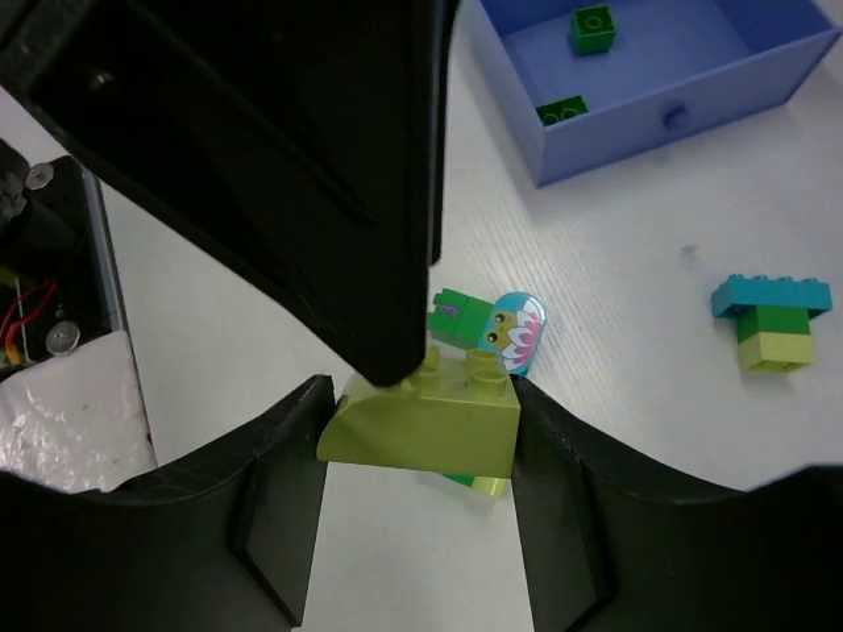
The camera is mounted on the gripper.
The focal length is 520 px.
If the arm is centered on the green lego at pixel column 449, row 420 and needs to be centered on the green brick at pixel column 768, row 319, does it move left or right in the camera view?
right
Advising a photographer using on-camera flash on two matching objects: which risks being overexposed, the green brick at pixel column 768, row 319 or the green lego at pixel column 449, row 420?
the green lego
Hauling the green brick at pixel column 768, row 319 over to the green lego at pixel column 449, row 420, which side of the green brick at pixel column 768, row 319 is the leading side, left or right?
left
